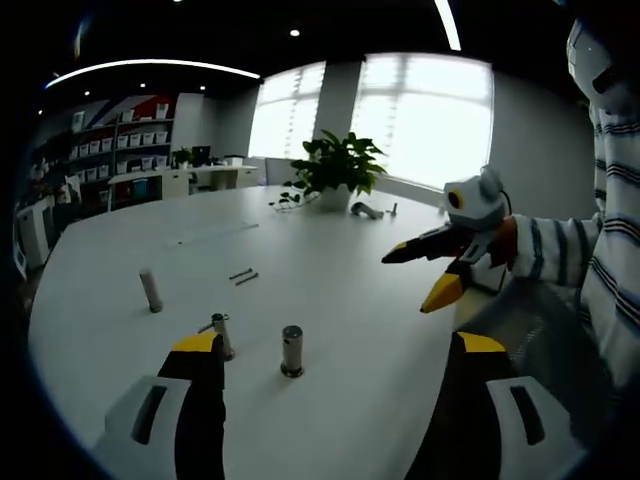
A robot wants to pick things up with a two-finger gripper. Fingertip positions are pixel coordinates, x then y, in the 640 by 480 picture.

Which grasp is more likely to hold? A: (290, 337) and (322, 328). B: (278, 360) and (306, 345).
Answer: B

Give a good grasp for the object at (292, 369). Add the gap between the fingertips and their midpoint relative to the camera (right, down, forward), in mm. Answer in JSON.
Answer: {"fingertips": [[271, 350], [311, 353]], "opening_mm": 42, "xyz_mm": [-44, 110, 195]}

